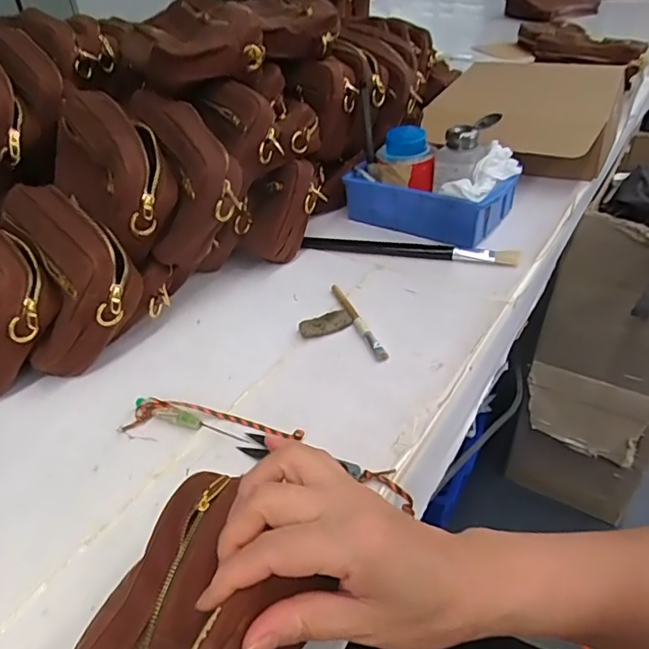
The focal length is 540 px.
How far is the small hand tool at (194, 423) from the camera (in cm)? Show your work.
Edges: (122, 428), (251, 442)
Physical size across the view ≈ 10.8 cm
Size in pixels = √((251 - 122)² + (442 - 428)²) = 130 px
Distance from the camera = focal length · physical size / size in pixels = 540 · 10.8 / 130 = 44.9 cm
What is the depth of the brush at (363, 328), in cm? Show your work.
Edges: (332, 284), (385, 360)
Physical size across the view ≈ 9.4 cm
Size in pixels = √((385 - 332)² + (360 - 284)²) = 93 px
Distance from the camera = focal length · physical size / size in pixels = 540 · 9.4 / 93 = 54.6 cm
